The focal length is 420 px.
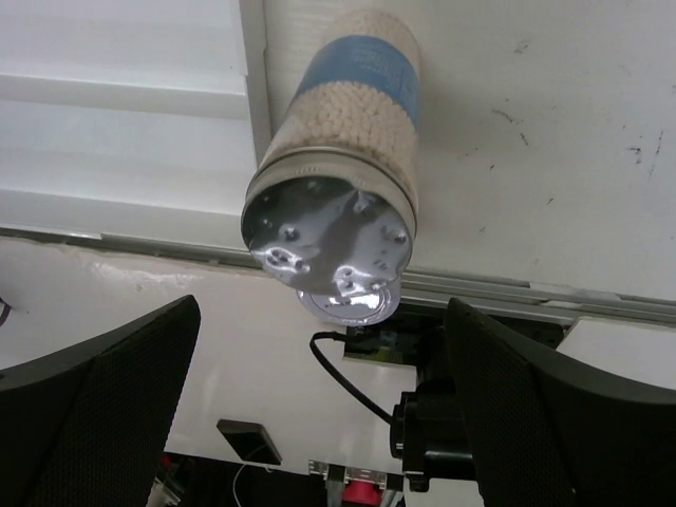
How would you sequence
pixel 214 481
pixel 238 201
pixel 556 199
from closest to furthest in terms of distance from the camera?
pixel 556 199, pixel 238 201, pixel 214 481

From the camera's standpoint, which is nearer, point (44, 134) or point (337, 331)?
point (44, 134)

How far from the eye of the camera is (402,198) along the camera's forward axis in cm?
12.8

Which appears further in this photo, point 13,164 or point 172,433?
point 172,433

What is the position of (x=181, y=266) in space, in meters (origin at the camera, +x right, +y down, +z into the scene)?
(-0.149, 0.006, 0.390)

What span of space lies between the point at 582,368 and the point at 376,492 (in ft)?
2.774

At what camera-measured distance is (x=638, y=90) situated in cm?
22.5

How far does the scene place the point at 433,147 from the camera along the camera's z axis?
0.268 meters

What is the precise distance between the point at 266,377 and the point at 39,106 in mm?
376

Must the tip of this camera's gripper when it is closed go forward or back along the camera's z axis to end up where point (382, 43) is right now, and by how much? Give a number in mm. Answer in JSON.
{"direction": "forward", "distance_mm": 38}

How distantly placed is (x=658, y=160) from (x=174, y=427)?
76.7 cm

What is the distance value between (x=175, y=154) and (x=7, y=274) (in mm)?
292

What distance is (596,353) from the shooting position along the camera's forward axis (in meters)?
0.400

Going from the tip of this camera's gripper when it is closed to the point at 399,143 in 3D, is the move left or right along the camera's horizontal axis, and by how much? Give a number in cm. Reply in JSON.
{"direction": "right", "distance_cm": 2.7}

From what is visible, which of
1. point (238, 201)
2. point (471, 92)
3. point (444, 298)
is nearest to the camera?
point (471, 92)

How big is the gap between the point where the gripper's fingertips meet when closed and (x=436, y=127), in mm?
163

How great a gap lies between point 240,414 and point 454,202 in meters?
0.501

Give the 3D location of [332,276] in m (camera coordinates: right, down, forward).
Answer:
(-0.002, 0.006, 0.143)

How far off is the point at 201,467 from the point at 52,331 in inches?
21.55

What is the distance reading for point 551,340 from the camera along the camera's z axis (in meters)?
0.384

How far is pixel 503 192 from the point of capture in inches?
11.23

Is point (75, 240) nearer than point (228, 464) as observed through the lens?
Yes

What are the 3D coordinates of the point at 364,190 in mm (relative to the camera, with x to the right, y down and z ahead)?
(8, -20, 119)

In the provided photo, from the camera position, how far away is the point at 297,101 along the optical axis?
16.0cm

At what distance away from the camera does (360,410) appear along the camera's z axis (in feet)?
1.853

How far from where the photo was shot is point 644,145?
246 millimetres

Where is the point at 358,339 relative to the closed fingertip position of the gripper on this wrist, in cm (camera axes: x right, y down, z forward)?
(2.8, 6.8, 29.0)
